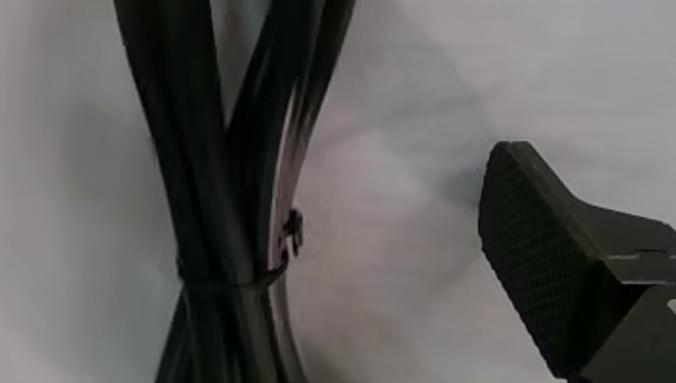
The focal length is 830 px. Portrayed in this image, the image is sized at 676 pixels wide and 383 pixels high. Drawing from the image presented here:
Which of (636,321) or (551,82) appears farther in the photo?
(551,82)

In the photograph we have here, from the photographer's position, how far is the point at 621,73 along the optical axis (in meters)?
0.16

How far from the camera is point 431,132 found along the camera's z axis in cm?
16.9

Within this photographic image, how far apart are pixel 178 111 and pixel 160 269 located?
61 millimetres

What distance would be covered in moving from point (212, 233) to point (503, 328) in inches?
2.84

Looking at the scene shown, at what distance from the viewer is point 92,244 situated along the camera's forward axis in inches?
7.37

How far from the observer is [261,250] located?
151 millimetres

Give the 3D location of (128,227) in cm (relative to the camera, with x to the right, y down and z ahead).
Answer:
(-4.8, 0.8, 18.4)

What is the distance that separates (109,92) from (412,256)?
72 mm

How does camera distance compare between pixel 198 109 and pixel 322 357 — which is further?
pixel 322 357

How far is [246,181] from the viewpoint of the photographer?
14.9 centimetres

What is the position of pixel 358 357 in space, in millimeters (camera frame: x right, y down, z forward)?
(4, 37, 193)

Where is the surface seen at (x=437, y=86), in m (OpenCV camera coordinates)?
(0.018, -0.020, 0.165)

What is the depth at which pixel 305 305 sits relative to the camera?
18.9 cm

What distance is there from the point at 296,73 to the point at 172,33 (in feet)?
0.08

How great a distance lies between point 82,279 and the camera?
192mm

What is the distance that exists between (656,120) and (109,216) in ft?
0.37

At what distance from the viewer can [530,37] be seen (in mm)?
160

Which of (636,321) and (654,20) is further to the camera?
(654,20)

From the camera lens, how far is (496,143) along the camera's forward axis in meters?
0.16
